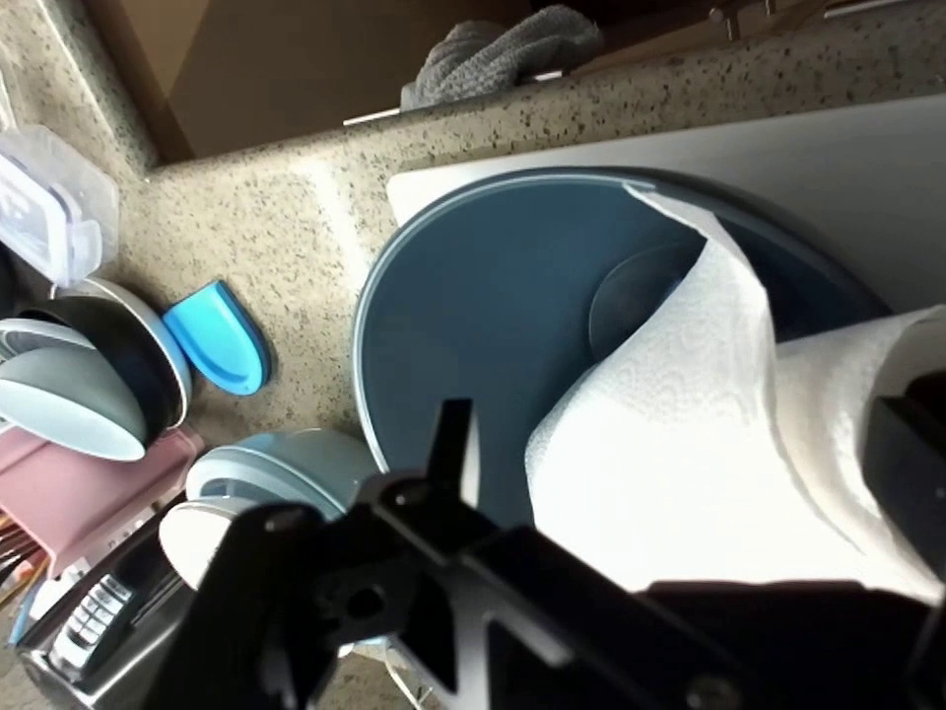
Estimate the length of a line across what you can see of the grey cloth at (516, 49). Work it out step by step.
Real size ≈ 13.8 cm
Edge pixels: (421, 69), (600, 32)
Size in pixels = sqrt((600 - 421)^2 + (69 - 32)^2) = 183 px
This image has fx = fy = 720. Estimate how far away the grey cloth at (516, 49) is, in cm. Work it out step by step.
Depth = focal length * real size / size in pixels = 720 * 13.8 / 183 = 54.3 cm
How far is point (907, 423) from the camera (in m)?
0.144
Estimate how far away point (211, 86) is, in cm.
67.4
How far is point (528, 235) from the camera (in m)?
0.352
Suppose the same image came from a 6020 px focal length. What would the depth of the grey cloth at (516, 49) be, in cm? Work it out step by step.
Depth = focal length * real size / size in pixels = 6020 * 13.8 / 183 = 454.0 cm
